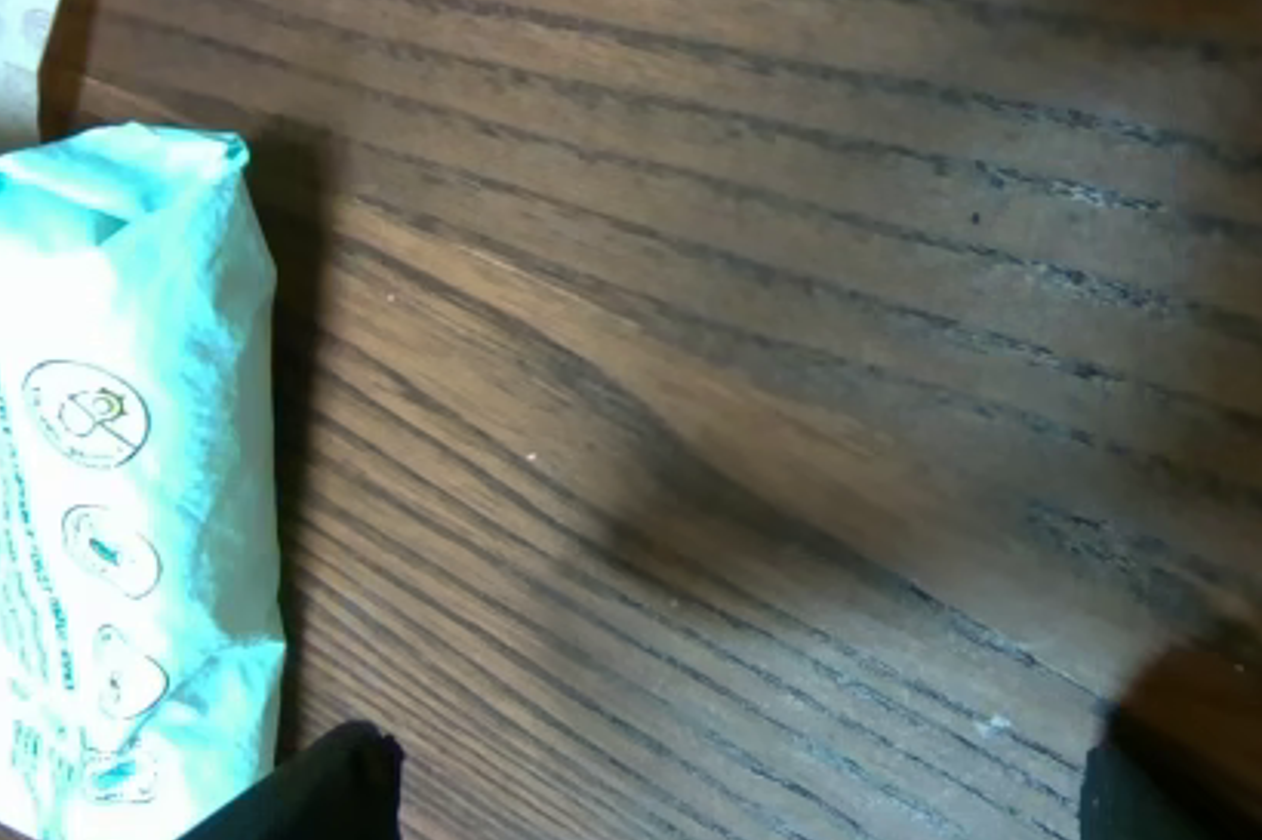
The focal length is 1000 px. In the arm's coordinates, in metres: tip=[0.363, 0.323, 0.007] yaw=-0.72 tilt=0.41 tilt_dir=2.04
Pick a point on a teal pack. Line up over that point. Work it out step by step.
Teal pack: at (32, 290)
Going straight down, the gripper lands at: (819, 697)
Gap right in the image ≈ -0.077 m
Gap up in the image ≈ 0.043 m
Image right, in the arm's axes = (cos(yaw), sin(yaw)) = (cos(-0.72), sin(-0.72)) = (0.752, -0.659)
Image up, in the arm's axes = (-sin(yaw), cos(yaw)) = (0.659, 0.752)
Move = gap right × image right + gap up × image up = -0.077 × (0.752, -0.659) + 0.043 × (0.659, 0.752) = (-0.030, 0.083) m
Goal = tip + move = (0.363, 0.323) + (-0.030, 0.083) = (0.333, 0.406) m
Length of the move = √((-0.030)² + 0.083²) = 0.088 m
Lined up before the move (within 0.02 m)? 0.088 ≥ 0.02, so no
